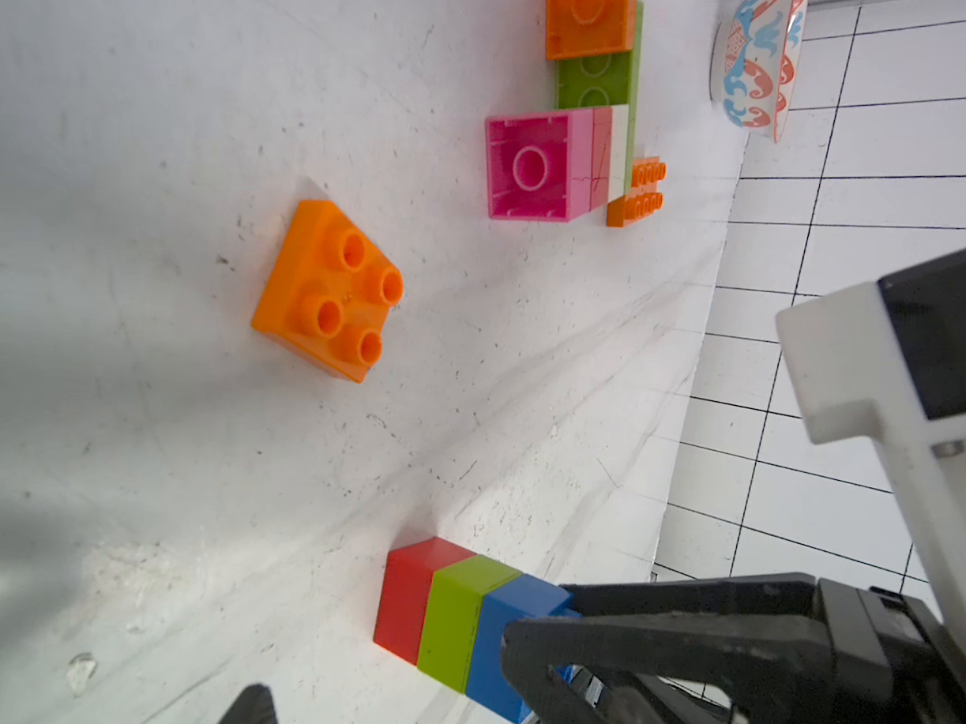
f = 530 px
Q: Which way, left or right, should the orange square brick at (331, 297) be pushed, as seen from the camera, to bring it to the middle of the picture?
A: Right
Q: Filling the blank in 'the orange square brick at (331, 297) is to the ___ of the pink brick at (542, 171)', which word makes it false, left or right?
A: Right
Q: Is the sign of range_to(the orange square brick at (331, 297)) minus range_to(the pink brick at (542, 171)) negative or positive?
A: Negative
